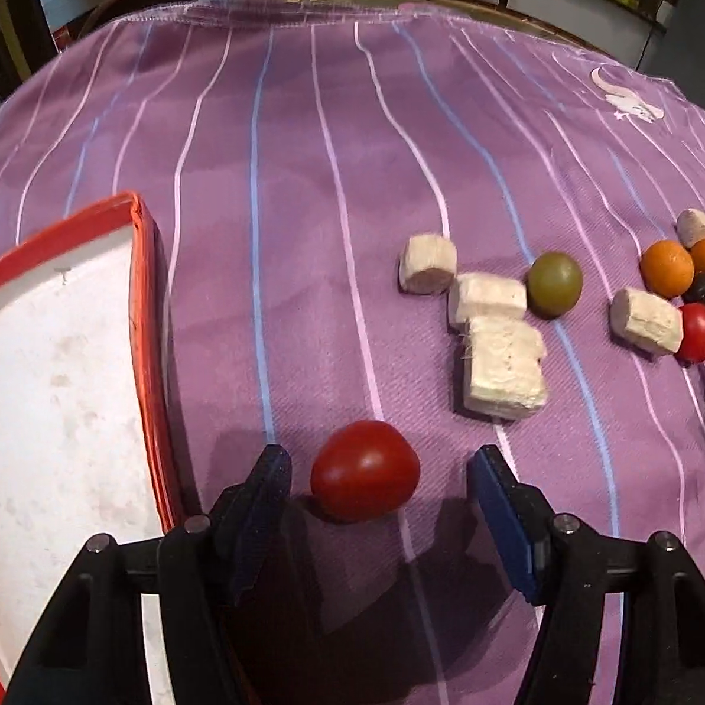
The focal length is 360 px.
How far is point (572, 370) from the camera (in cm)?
14.1
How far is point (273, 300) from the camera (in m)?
0.14
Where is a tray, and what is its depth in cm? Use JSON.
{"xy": [80, 474], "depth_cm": 10.6}
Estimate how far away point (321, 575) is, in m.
0.11
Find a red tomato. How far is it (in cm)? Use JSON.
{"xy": [365, 471], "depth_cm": 9.7}
